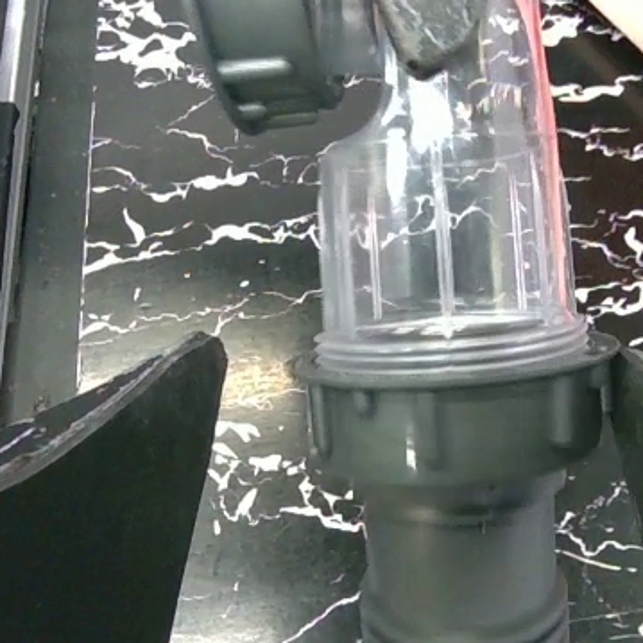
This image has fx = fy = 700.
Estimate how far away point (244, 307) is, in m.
0.36
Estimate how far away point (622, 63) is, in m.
0.47
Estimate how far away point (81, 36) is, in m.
0.42
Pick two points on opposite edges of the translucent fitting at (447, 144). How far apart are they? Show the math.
Physical size ≈ 4.7 cm
Opposite edges: (322, 161), (554, 130)
Size in pixels = √((554 - 322)² + (161 - 130)²) = 234 px
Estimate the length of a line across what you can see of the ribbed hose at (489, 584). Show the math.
Physical size ≈ 4.1 cm
Opposite edges: (362, 590), (562, 582)
Size in pixels = √((562 - 362)² + (590 - 582)²) = 200 px
